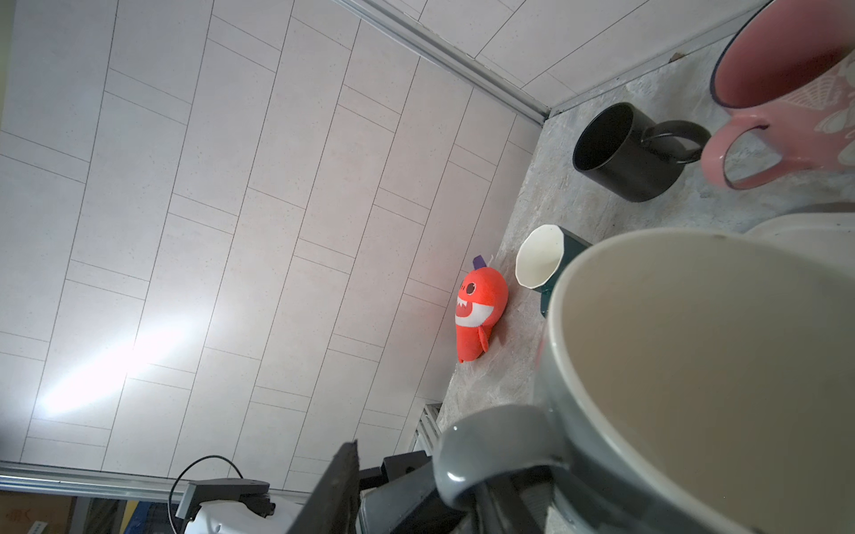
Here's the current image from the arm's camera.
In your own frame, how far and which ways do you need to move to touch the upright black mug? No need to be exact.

9 in to the right, 2 in up and 12 in forward from the fingertips.

